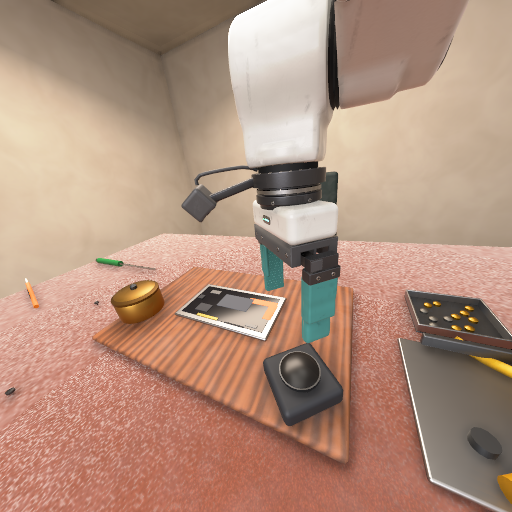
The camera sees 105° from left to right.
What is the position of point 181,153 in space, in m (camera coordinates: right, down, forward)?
(-1.179, -1.622, 3.060)

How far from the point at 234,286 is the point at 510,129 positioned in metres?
2.74

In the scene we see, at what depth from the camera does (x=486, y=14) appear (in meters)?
1.47

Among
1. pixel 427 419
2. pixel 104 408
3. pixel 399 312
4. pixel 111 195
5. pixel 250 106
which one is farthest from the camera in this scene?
pixel 111 195

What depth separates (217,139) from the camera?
2.77 m

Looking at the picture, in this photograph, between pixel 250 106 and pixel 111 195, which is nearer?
pixel 250 106

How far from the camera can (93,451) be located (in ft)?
0.87

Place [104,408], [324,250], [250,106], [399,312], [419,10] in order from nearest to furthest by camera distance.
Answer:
[419,10]
[250,106]
[324,250]
[104,408]
[399,312]

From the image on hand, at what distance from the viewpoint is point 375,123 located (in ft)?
6.53

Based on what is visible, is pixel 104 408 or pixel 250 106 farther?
pixel 104 408

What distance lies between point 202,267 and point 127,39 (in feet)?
10.59

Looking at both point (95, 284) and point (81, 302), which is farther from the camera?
point (95, 284)

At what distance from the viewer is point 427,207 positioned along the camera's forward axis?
209.6 centimetres

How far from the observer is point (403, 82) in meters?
0.12

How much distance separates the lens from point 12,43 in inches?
59.85

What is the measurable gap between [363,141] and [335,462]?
2610 millimetres

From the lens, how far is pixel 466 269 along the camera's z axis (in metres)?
0.54

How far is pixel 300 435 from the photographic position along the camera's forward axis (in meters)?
0.24

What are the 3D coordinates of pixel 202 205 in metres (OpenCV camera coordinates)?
(-0.048, -0.045, 0.173)

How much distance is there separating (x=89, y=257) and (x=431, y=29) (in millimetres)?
2736

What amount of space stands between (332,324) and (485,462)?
22.6 centimetres

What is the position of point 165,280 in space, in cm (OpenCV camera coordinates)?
(-32.4, 8.8, 69.3)

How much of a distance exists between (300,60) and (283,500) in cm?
39.3
